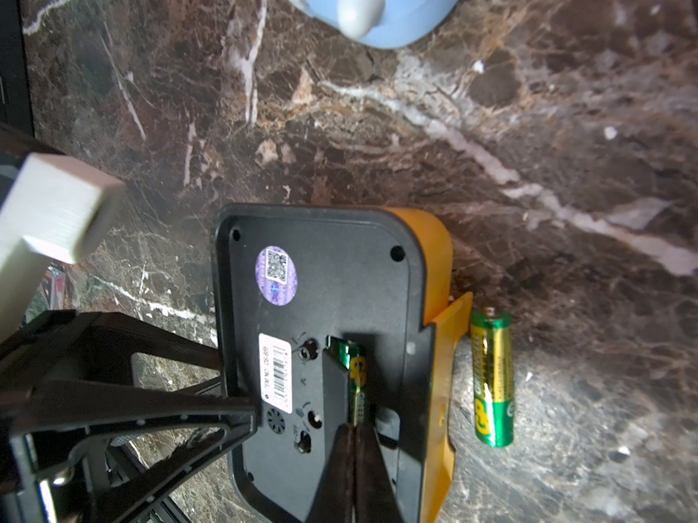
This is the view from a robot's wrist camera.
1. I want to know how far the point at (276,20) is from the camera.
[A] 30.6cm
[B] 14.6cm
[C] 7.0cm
[B]
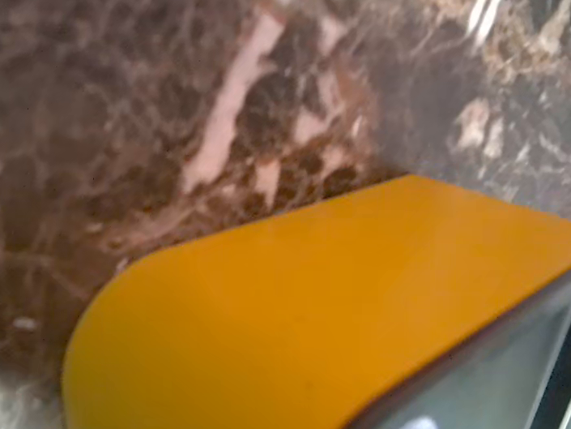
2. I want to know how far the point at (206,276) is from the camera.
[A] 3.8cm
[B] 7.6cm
[B]
